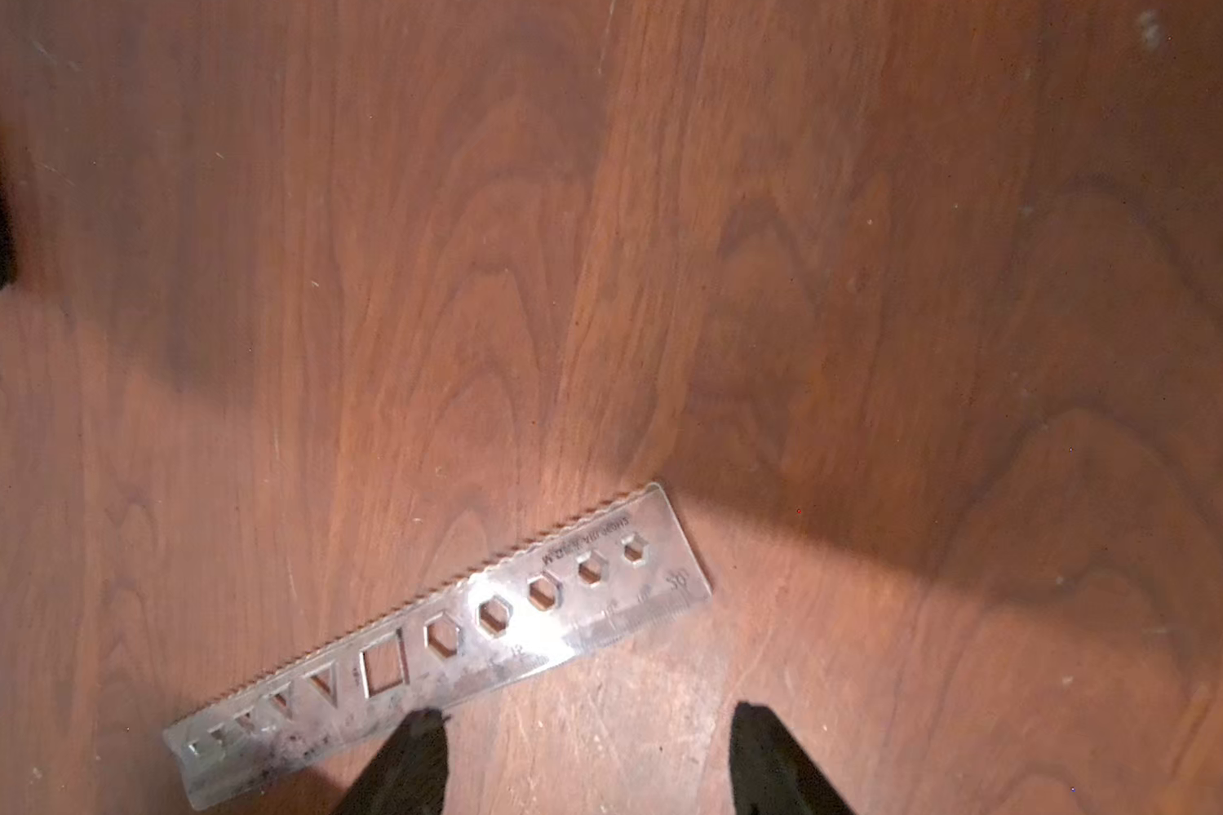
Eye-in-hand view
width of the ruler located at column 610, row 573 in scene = 3 centimetres
